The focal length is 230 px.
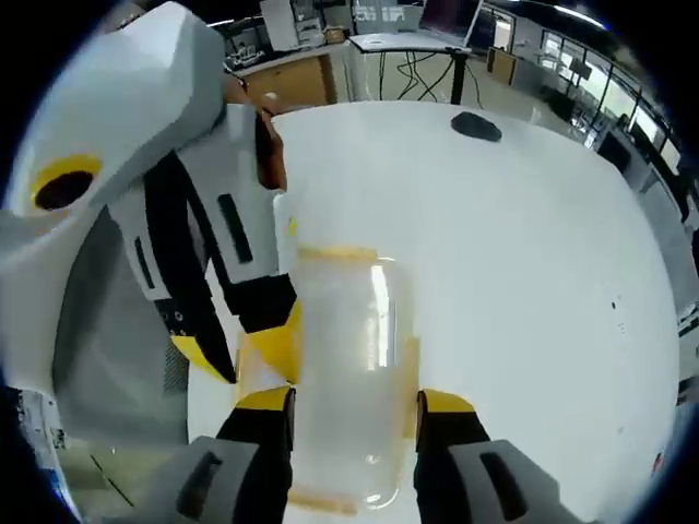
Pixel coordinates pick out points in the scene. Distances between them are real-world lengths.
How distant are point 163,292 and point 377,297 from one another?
0.597ft

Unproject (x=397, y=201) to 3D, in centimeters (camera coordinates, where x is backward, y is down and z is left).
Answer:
(-27.0, -9.6, -5.8)

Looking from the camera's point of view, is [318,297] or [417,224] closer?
[318,297]

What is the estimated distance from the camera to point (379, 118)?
1.195 feet

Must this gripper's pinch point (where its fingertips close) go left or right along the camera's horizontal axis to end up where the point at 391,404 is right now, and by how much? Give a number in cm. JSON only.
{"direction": "right", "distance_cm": 2.5}

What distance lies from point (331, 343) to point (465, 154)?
0.348 metres

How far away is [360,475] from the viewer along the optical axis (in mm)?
153

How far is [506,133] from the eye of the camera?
331 mm

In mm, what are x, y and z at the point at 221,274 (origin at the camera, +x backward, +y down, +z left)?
(-75, -2, 47)

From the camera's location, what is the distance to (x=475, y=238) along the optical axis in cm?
23.9

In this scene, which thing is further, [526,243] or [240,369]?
[526,243]

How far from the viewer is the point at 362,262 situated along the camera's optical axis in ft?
0.790

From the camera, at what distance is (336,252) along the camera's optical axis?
24.9cm

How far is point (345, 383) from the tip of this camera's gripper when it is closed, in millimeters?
78

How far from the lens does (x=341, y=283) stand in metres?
0.234

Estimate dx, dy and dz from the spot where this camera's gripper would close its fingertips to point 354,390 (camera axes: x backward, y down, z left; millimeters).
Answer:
(-62, 45, 8)

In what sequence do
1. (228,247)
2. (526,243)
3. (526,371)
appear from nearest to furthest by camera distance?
(228,247) < (526,371) < (526,243)

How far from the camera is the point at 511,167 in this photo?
28.6cm

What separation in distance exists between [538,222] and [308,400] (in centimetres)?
36.7

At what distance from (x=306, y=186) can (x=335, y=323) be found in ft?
0.645

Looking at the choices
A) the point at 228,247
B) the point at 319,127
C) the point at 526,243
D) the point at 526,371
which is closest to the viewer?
the point at 228,247

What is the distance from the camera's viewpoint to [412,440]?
0.537 feet

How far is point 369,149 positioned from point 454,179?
0.140 meters

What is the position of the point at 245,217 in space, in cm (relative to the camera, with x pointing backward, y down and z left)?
(-6.6, -2.0, 3.4)

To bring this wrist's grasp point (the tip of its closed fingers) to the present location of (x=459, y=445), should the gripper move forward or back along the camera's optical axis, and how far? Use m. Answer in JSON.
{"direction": "back", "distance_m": 0.073}

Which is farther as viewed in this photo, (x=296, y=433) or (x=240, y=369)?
(x=240, y=369)

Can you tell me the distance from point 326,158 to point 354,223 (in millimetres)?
142
